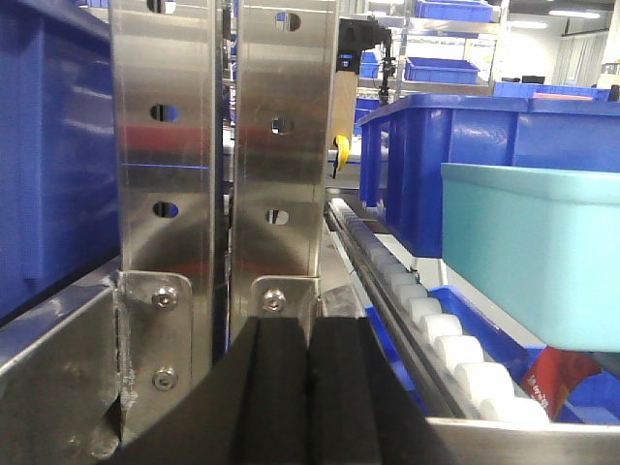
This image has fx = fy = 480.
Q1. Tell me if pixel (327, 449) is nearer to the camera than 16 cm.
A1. yep

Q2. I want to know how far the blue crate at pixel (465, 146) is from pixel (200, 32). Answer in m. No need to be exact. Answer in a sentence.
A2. The vector from the blue crate at pixel (465, 146) to pixel (200, 32) has a length of 0.34 m.

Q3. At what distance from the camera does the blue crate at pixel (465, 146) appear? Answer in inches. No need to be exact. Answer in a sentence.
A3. From the lens, the blue crate at pixel (465, 146) is about 19 in away.

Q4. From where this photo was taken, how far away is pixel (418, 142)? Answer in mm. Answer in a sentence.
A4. From where the picture was taken, pixel (418, 142) is about 510 mm away.

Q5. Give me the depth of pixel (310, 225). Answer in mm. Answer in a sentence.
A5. From the viewpoint of this photo, pixel (310, 225) is 258 mm away.

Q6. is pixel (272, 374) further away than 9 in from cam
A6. nope

